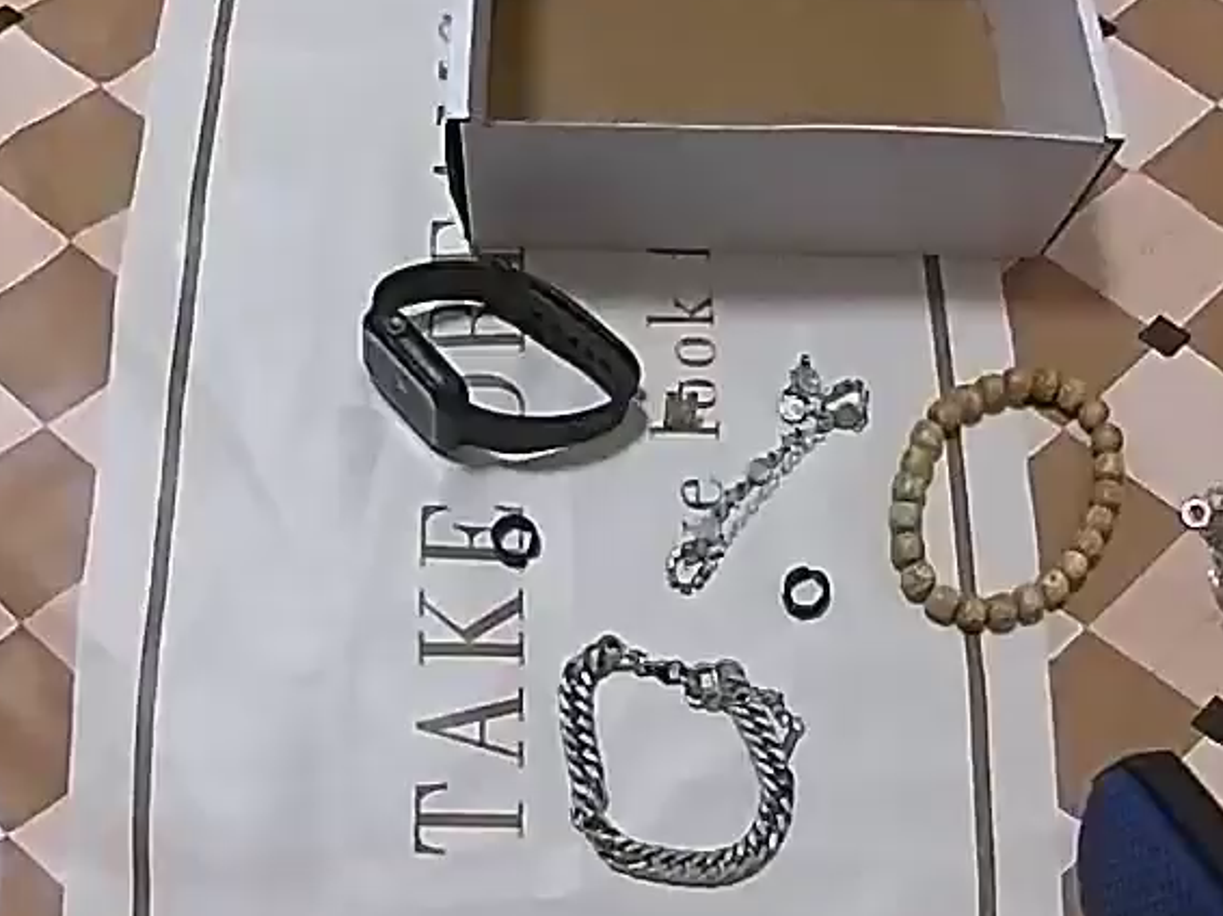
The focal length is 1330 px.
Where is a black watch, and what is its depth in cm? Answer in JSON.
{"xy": [402, 355], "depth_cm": 35.4}
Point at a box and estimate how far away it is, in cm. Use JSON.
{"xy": [737, 33], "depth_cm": 42.9}
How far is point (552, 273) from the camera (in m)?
0.398
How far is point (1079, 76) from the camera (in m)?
0.353
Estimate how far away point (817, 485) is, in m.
0.372
